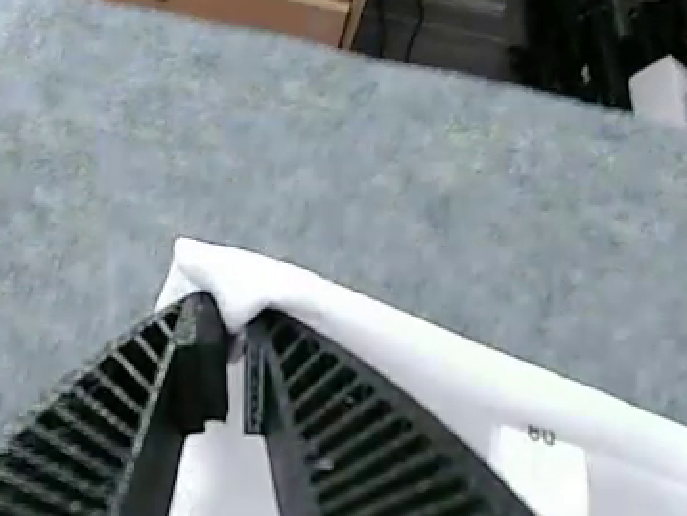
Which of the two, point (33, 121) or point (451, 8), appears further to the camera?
point (451, 8)

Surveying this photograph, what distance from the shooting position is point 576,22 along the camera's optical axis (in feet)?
4.732

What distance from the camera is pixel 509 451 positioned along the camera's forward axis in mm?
166

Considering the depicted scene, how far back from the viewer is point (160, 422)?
0.360 feet

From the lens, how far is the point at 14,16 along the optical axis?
12.26 inches

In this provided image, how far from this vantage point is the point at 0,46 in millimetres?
303

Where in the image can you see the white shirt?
(403,357)

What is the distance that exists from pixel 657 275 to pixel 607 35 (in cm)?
117.2

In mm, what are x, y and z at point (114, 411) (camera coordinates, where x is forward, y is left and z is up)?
(107, 28, -19)

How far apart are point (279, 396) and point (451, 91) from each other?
25.5 cm

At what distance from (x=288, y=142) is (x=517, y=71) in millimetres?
1151

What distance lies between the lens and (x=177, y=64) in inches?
12.57

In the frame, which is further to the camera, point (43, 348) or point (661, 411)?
point (661, 411)

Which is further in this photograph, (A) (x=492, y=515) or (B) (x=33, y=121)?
(B) (x=33, y=121)

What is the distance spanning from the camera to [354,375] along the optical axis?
11.4cm

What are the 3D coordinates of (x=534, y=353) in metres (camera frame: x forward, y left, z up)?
(0.291, -0.061, -0.030)

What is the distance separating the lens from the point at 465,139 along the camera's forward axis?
1.096 ft
